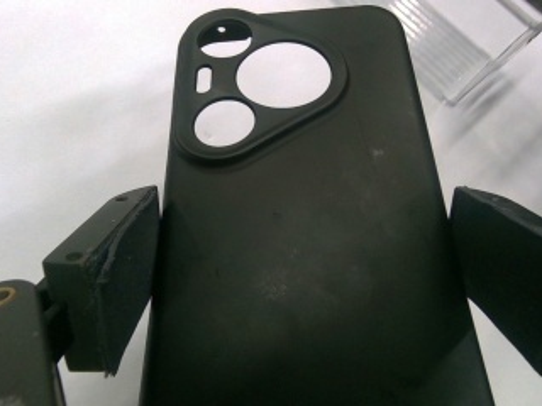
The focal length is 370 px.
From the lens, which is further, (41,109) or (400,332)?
(41,109)

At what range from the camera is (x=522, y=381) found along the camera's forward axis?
193 mm

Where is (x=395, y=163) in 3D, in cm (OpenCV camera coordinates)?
(3.3, -1.0, 9.7)

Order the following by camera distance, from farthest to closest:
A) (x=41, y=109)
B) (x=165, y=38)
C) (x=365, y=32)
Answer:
(x=165, y=38), (x=41, y=109), (x=365, y=32)

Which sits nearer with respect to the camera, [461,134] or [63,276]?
[63,276]

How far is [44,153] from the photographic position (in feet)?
0.554

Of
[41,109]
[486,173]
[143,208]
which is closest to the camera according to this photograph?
[143,208]

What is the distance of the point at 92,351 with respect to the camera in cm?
6.8

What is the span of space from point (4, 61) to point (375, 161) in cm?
19.3

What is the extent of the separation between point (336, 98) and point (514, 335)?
2.81 inches

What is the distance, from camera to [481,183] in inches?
9.81

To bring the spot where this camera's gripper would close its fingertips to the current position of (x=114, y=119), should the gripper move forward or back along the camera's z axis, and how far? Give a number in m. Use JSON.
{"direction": "forward", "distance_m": 0.075}

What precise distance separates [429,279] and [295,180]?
40 mm

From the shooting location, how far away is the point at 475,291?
0.087 metres

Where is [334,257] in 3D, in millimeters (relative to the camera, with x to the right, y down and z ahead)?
(15, 13, 89)

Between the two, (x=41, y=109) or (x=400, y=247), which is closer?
(x=400, y=247)

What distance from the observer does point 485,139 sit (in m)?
0.270

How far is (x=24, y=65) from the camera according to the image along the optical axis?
0.607ft

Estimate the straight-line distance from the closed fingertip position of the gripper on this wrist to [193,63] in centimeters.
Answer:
5.5

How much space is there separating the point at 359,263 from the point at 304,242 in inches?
0.56

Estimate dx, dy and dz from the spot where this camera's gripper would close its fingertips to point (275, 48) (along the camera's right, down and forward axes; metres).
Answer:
(-0.006, -0.106, 0.135)

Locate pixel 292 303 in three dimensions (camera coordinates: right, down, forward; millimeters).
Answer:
(5, 24, 86)

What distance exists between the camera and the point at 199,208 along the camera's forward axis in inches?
3.79

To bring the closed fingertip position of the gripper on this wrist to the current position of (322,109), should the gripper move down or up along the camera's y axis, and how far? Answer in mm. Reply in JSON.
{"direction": "up", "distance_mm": 29}

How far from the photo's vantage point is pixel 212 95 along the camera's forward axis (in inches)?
4.16

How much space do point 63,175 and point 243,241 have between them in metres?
0.118

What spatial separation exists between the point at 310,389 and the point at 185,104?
8.1 cm
